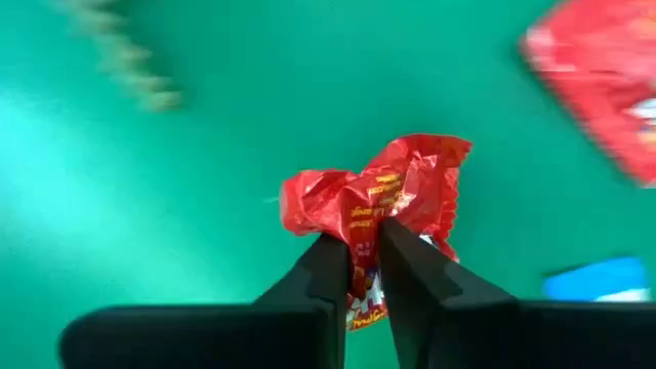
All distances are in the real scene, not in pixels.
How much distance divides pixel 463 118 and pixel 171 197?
0.488 feet

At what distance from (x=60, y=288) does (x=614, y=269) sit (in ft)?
0.970

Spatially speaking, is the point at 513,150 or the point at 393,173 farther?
the point at 513,150

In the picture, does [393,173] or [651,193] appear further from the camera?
[651,193]

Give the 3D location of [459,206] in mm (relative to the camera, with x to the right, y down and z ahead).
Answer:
(58, 10, 144)

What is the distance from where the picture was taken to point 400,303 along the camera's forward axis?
82mm

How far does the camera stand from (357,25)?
0.140 meters

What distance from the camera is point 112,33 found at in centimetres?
16.2

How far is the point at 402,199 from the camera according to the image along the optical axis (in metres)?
0.104

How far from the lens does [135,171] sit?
180mm

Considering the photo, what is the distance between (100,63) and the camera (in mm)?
172

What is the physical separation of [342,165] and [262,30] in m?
0.071

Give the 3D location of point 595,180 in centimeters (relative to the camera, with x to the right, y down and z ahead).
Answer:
(10.6, -0.1, 13.0)

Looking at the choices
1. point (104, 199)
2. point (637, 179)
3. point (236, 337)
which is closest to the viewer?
point (236, 337)

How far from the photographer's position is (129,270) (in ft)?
0.635

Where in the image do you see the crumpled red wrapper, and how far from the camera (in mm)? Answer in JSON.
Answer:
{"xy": [379, 200], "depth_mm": 96}

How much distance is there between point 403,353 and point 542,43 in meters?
0.115

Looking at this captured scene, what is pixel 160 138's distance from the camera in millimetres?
172
